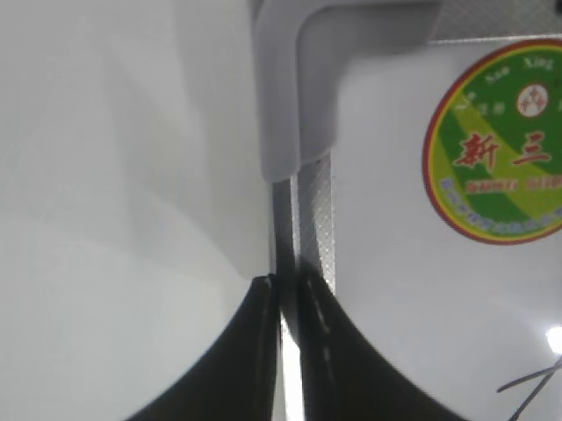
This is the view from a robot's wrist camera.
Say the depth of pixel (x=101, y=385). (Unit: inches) 5.7 inches
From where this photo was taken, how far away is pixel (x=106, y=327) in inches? 5.5 inches
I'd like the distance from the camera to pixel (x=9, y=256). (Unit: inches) 5.1 inches
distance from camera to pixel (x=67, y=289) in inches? 5.3 inches
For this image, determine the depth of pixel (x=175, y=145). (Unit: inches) 4.6 inches
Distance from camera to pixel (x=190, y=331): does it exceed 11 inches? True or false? false
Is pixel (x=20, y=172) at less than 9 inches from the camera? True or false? true
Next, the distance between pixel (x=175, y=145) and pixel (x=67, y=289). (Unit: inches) 2.3 inches
